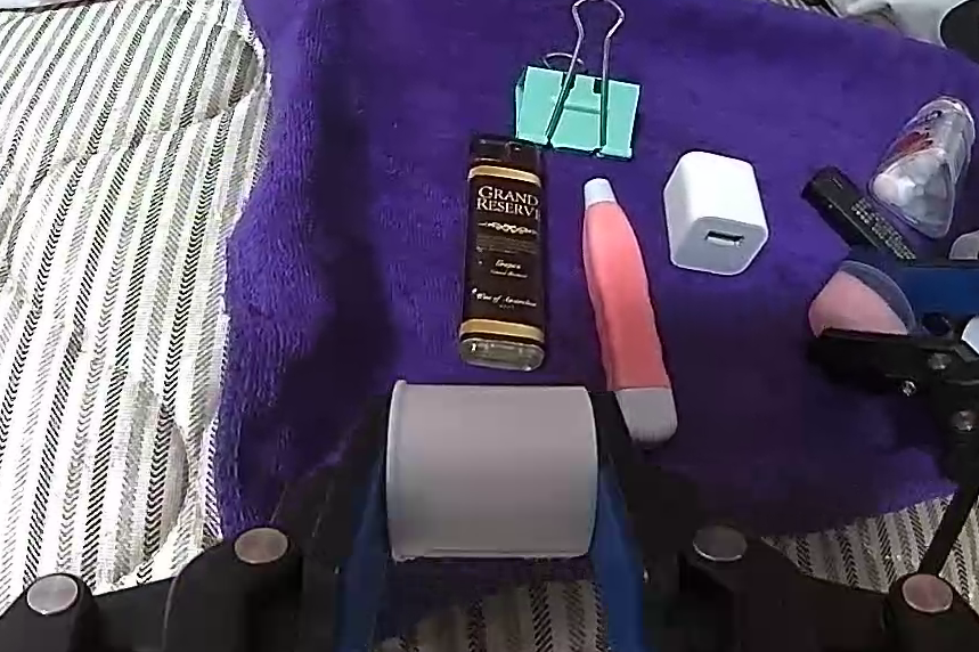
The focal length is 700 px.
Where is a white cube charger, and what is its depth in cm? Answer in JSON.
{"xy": [712, 228], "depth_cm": 20.3}
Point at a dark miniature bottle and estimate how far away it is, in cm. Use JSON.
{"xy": [506, 268], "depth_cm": 19.3}
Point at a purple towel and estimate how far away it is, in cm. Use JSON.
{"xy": [783, 80], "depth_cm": 28.9}
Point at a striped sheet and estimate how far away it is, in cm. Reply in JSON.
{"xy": [18, 241], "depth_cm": 18.4}
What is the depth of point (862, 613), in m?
0.068
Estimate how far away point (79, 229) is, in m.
0.191
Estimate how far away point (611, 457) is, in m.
0.097
